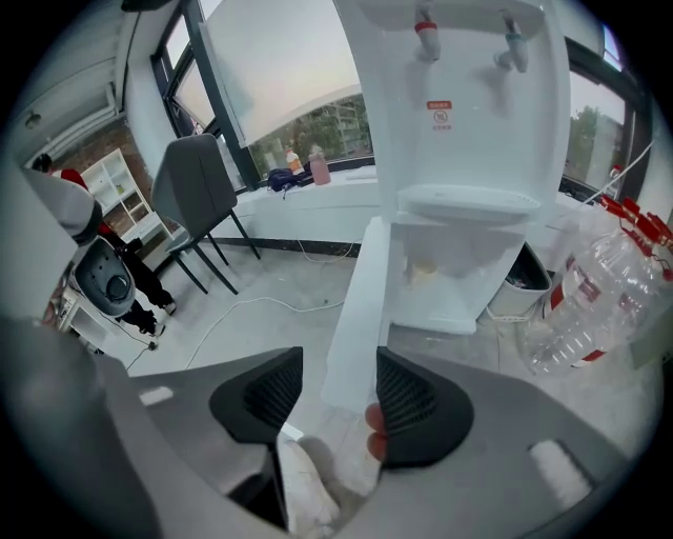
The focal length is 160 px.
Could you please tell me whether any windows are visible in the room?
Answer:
Yes, there are.
I'd like the distance from the camera to the grey chair near 200,190. Report lengths in centimeters. Just the number.
Answer:
52.9
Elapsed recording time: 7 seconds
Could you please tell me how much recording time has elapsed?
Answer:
The elapsed recording time is 7 seconds.
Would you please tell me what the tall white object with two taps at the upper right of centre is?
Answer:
A water dispenser.
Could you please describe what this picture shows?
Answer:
A wide-angle view from a gripper with black fingertips shows a bright room with a white water dispenser, empty plastic bottles, chairs, large windows and a person off to the left.
